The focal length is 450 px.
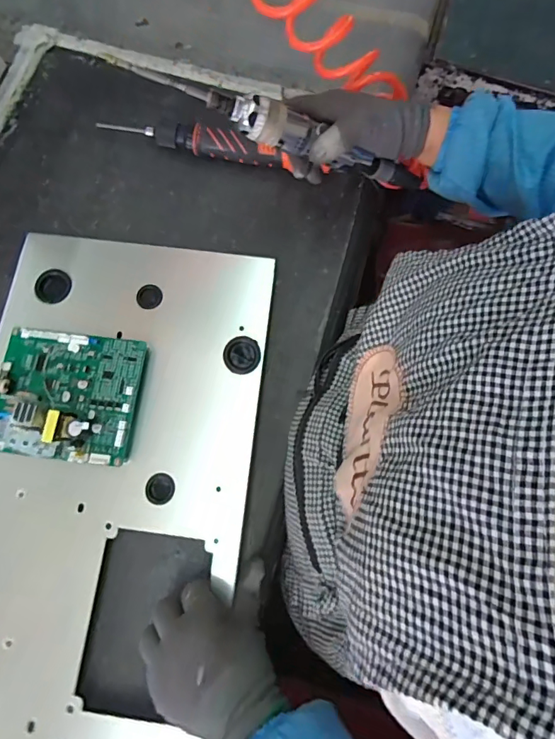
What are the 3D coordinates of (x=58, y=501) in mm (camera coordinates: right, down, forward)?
(-230, 128, 514)

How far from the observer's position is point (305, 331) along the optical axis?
21.57 inches

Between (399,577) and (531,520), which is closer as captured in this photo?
(531,520)

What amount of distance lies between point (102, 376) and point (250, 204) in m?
0.280

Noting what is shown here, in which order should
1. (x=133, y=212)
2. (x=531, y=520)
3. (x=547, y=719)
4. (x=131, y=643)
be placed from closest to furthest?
(x=547, y=719), (x=531, y=520), (x=131, y=643), (x=133, y=212)

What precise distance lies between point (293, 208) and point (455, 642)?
1.618 ft

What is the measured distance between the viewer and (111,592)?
1.702ft

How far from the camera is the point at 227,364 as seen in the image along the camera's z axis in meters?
0.525

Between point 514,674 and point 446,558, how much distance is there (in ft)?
0.131

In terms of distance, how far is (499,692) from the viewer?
17.8 cm

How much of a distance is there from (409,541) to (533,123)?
0.409 m

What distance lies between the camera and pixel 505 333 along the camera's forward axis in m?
0.220

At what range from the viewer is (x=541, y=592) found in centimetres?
17.6

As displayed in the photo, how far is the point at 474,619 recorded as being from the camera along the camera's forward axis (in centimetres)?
19.0

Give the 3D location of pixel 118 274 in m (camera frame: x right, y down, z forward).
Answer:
(-0.196, -0.122, 0.546)

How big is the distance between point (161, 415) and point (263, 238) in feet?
0.819

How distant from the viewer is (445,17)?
0.628 meters

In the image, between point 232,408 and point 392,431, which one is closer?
point 392,431

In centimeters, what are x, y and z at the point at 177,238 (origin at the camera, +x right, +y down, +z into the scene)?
(-13.4, -17.8, 57.7)

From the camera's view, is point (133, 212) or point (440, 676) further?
point (133, 212)

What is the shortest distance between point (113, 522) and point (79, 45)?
0.675 meters

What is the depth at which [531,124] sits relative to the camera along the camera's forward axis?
40.1 cm

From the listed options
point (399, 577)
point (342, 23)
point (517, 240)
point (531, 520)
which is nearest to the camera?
point (531, 520)
